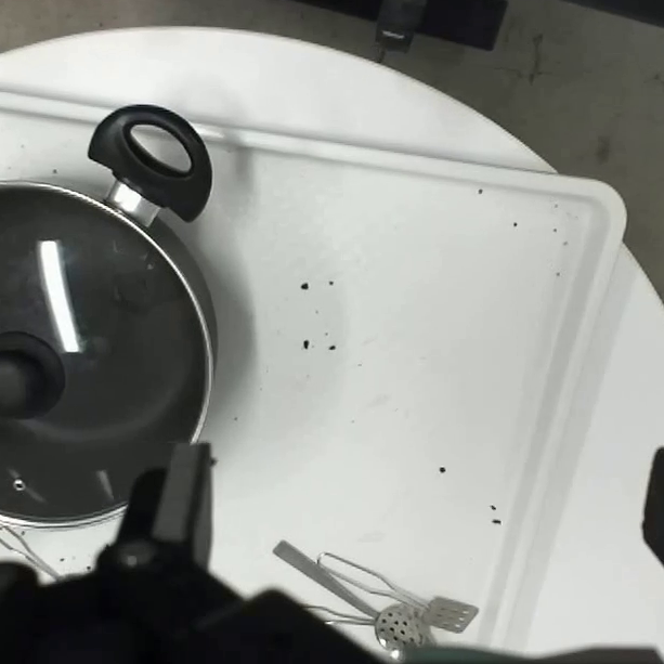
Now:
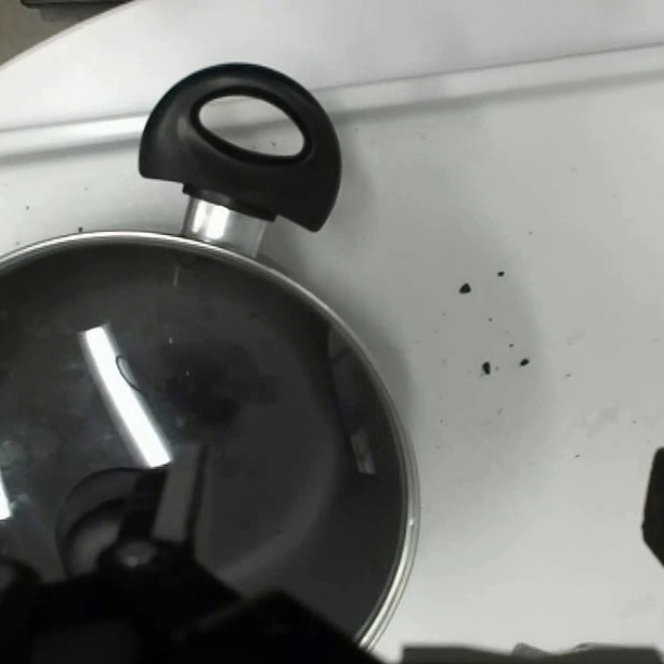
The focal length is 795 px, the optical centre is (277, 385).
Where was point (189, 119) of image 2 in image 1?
[124, 132]
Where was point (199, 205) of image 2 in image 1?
[121, 186]
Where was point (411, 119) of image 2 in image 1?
[293, 162]
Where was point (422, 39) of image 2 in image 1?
[314, 111]
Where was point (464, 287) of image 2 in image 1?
[304, 285]
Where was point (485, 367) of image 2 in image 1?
[305, 344]
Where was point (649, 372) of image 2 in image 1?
[416, 378]
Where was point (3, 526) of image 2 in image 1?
out of view
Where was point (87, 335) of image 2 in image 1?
[42, 244]
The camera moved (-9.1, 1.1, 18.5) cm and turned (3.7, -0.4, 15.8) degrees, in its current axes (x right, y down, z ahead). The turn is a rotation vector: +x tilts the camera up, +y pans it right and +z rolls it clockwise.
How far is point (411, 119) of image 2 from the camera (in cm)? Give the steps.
Match in image 1: (293, 162)
Lens distortion: small
Corrected for the turn = (293, 162) rotated by (-3.7, 0.4, -15.8) degrees = (245, 219)
Parallax in x = 245 - 411 = -166 px
Pixels from centre = 245 - 277 = -32 px
Depth = (focal length × move right - pixels from centre × move ahead) / parallax = (795 × (-9.1) - (-32) × 18.5) / (-166) = (-7234.5 - (-592)) / (-166) = -6642.5 / (-166) = 40.0 cm
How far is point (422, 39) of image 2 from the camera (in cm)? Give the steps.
Match in image 1: (314, 111)
Lens distortion: small
Corrected for the turn = (314, 111) rotated by (-3.7, 0.4, -15.8) degrees = (251, 166)
Parallax in x = 251 - 422 = -171 px
Pixels from centre = 251 - 277 = -26 px
Depth = (focal length × move right - pixels from centre × move ahead) / parallax = (795 × (-9.1) - (-26) × 18.5) / (-171) = (-7234.5 - (-481)) / (-171) = -6753.5 / (-171) = 39.5 cm
